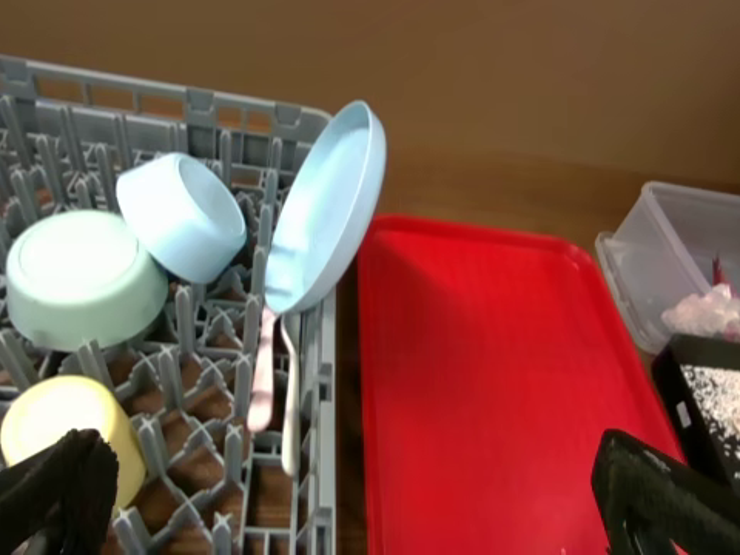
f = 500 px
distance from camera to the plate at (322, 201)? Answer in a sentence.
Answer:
The camera is separated from the plate at (322, 201) by 46.6 centimetres.
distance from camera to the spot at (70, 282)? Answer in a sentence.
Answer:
The camera is separated from the spot at (70, 282) by 34.5 centimetres.
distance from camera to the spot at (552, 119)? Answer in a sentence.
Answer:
The camera is separated from the spot at (552, 119) by 73.2 centimetres.
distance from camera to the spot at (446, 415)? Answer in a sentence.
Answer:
The camera is separated from the spot at (446, 415) by 45.0 centimetres.
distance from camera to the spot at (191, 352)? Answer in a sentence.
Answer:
The camera is separated from the spot at (191, 352) by 41.6 centimetres.
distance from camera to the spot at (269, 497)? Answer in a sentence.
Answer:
The camera is separated from the spot at (269, 497) by 37.0 centimetres.
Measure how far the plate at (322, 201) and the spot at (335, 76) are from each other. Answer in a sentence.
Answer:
A straight line from the plate at (322, 201) to the spot at (335, 76) would be 26.2 centimetres long.
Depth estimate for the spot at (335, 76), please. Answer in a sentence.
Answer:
The camera's distance to the spot at (335, 76) comes out to 64.6 centimetres.
